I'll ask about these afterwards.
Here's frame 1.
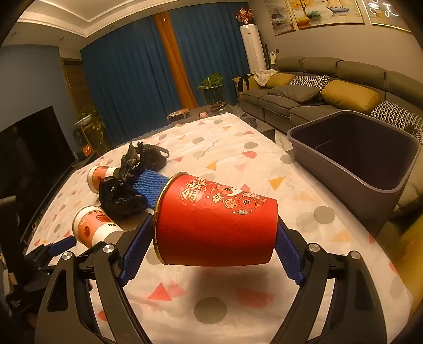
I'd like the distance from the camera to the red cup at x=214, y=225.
Approximately 9.5 cm.
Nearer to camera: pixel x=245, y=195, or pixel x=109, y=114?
Pixel x=245, y=195 is nearer.
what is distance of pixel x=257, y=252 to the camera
Depth: 9.2 cm.
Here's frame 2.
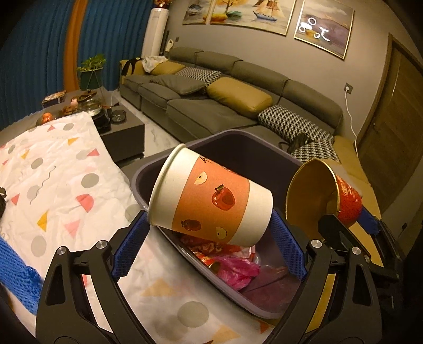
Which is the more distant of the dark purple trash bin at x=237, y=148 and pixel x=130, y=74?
Pixel x=130, y=74 is more distant.
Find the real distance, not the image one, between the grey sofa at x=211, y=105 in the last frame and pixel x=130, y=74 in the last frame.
Around 155.3 cm, point to point.
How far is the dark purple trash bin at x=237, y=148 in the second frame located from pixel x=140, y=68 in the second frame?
245.8 cm
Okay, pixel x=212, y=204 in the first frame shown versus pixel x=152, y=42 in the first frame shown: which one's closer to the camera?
It looks like pixel x=212, y=204 in the first frame shown is nearer.
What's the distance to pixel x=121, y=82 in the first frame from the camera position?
244.1 cm or so.
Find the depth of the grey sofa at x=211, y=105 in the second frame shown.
Estimated at 138.5 cm.
